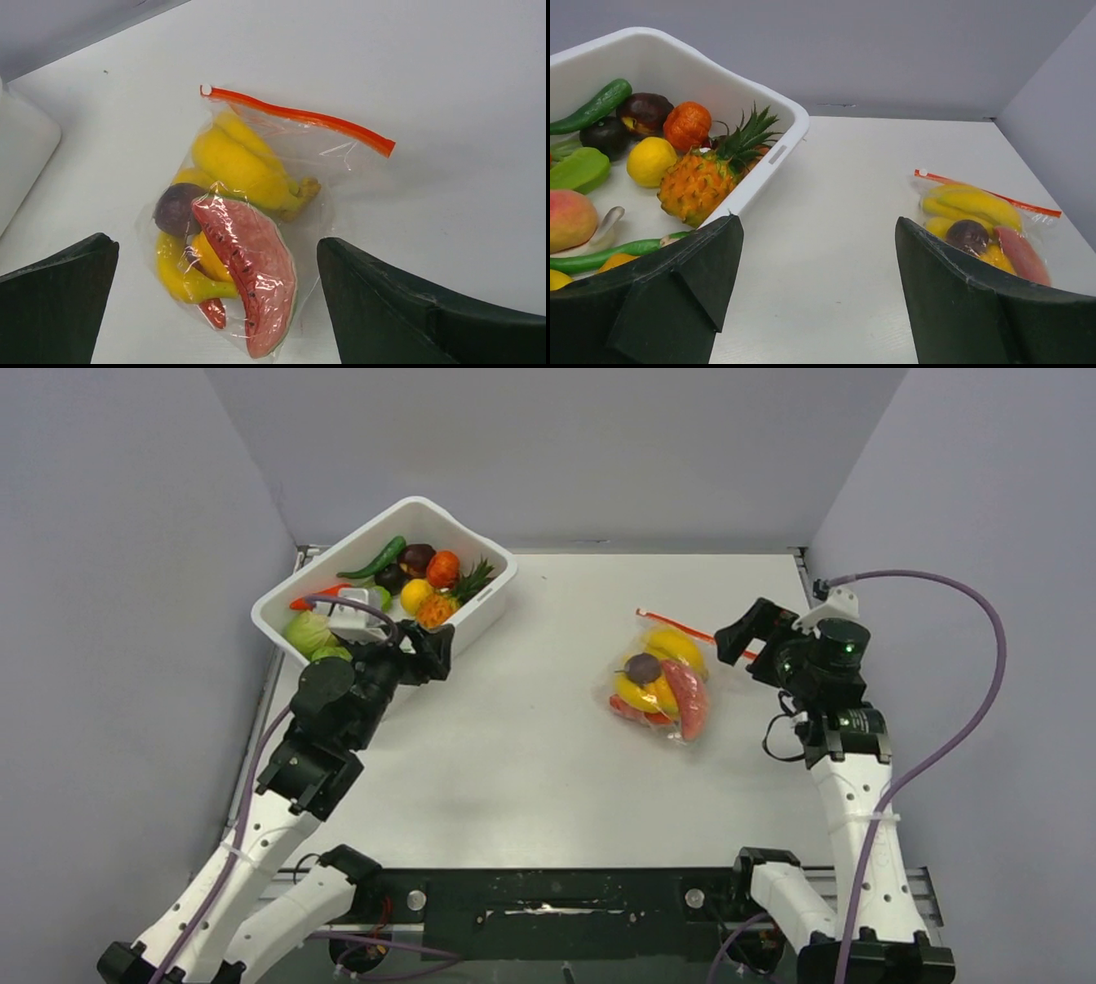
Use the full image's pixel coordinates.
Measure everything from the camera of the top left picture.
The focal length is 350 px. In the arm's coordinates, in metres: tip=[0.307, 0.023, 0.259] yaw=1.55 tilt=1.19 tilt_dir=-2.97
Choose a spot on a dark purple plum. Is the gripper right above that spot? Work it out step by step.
Dark purple plum: pixel (176, 208)
Going straight down, the gripper lands at: (318, 270)
Gap right in the image ~ -0.118 m
Gap up in the image ~ 0.057 m
Image right, in the arm's axes = (cos(yaw), sin(yaw)) = (cos(1.55), sin(1.55)) = (0.021, 1.000)
Image up, in the arm's axes = (-sin(yaw), cos(yaw)) = (-1.000, 0.021)
Move = gap right * image right + gap up * image up = -0.118 * (0.021, 1.000) + 0.057 * (-1.000, 0.021) = (-0.059, -0.117) m
Target = tip + move = (0.307, 0.023) + (-0.059, -0.117) = (0.248, -0.094) m
Distance to move = sqrt((-0.059)**2 + (-0.117)**2) = 0.131 m
Lined up (within 0.02 m)? 0.131 >= 0.02, so no
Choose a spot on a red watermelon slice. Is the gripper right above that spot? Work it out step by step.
Red watermelon slice: pixel (250, 273)
Going straight down, the gripper lands at: (318, 270)
Gap right in the image ~ -0.044 m
Gap up in the image ~ -0.007 m
Image right, in the arm's axes = (cos(yaw), sin(yaw)) = (cos(1.55), sin(1.55)) = (0.021, 1.000)
Image up, in the arm's axes = (-sin(yaw), cos(yaw)) = (-1.000, 0.021)
Move = gap right * image right + gap up * image up = -0.044 * (0.021, 1.000) + (-0.007) * (-1.000, 0.021) = (0.006, -0.044) m
Target = tip + move = (0.307, 0.023) + (0.006, -0.044) = (0.313, -0.021) m
Distance to move = sqrt(0.006**2 + (-0.044)**2) = 0.044 m
Lined up (within 0.02 m)? 0.044 >= 0.02, so no
